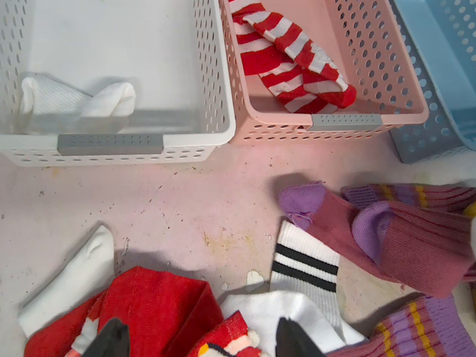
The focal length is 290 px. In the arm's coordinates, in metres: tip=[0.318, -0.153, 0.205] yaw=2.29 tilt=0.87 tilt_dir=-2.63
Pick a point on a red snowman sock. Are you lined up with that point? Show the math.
Red snowman sock: pixel (157, 296)
Going straight down, the gripper lands at: (158, 295)
Gap right in the image ≈ -0.001 m
Gap up in the image ≈ -0.001 m
Image right, in the arm's axes = (cos(yaw), sin(yaw)) = (cos(2.29), sin(2.29)) = (-0.659, 0.752)
Image up, in the arm's axes = (-sin(yaw), cos(yaw)) = (-0.752, -0.659)
Move = gap right * image right + gap up * image up = -0.001 * (-0.659, 0.752) + (-0.001) * (-0.752, -0.659) = (0.001, 0.000) m
Target = tip + move = (0.318, -0.153) + (0.001, 0.000) = (0.319, -0.153) m
Length of the move = sqrt(0.001^2 + 0.000^2) = 0.001 m
Lined up (within 0.02 m)? 0.001 < 0.02, so yes
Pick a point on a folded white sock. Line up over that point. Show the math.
Folded white sock: pixel (72, 100)
Going straight down, the gripper lands at: (158, 295)
Gap right in the image ≈ -0.097 m
Gap up in the image ≈ 0.175 m
Image right, in the arm's axes = (cos(yaw), sin(yaw)) = (cos(2.29), sin(2.29)) = (-0.659, 0.752)
Image up, in the arm's axes = (-sin(yaw), cos(yaw)) = (-0.752, -0.659)
Move = gap right * image right + gap up * image up = -0.097 * (-0.659, 0.752) + 0.175 * (-0.752, -0.659) = (-0.068, -0.188) m
Target = tip + move = (0.318, -0.153) + (-0.068, -0.188) = (0.250, -0.341) m
Length of the move = sqrt((-0.068)^2 + (-0.188)^2) = 0.200 m
Lined up before the move (within 0.02 m)? 0.200 >= 0.02, so no
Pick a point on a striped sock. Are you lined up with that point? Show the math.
Striped sock: pixel (282, 47)
Going straight down, the gripper lands at: (158, 295)
Gap right in the image ≈ 0.126 m
Gap up in the image ≈ 0.243 m
Image right, in the arm's axes = (cos(yaw), sin(yaw)) = (cos(2.29), sin(2.29)) = (-0.659, 0.752)
Image up, in the arm's axes = (-sin(yaw), cos(yaw)) = (-0.752, -0.659)
Move = gap right * image right + gap up * image up = 0.126 * (-0.659, 0.752) + 0.243 * (-0.752, -0.659) = (-0.266, -0.065) m
Target = tip + move = (0.318, -0.153) + (-0.266, -0.065) = (0.052, -0.218) m
Length of the move = sqrt((-0.266)^2 + (-0.065)^2) = 0.274 m
Lined up (within 0.02 m)? 0.274 >= 0.02, so no
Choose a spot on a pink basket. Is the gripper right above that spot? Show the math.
Pink basket: pixel (362, 16)
Going straight down, the gripper lands at: (158, 295)
Gap right in the image ≈ 0.251 m
Gap up in the image ≈ 0.317 m
Image right, in the arm's axes = (cos(yaw), sin(yaw)) = (cos(2.29), sin(2.29)) = (-0.659, 0.752)
Image up, in the arm's axes = (-sin(yaw), cos(yaw)) = (-0.752, -0.659)
Move = gap right * image right + gap up * image up = 0.251 * (-0.659, 0.752) + 0.317 * (-0.752, -0.659) = (-0.404, -0.020) m
Target = tip + move = (0.318, -0.153) + (-0.404, -0.020) = (-0.086, -0.173) m
Length of the move = sqrt((-0.404)^2 + (-0.020)^2) = 0.404 m
Lined up (within 0.02 m)? 0.404 >= 0.02, so no
